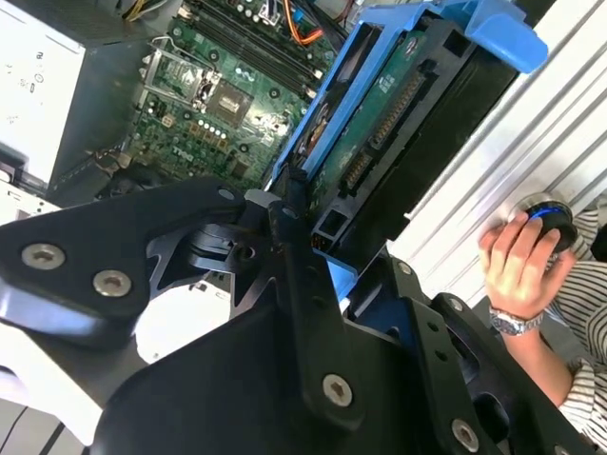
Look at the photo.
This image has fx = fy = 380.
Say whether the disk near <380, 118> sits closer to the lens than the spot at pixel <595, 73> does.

yes

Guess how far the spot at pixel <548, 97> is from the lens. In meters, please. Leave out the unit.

0.419

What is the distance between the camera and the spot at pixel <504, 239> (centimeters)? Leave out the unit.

47.0

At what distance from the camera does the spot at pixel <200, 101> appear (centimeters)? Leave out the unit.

42.5

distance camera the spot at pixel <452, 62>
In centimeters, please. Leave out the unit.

10.3

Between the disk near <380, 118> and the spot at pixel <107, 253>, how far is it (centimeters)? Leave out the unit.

8.4

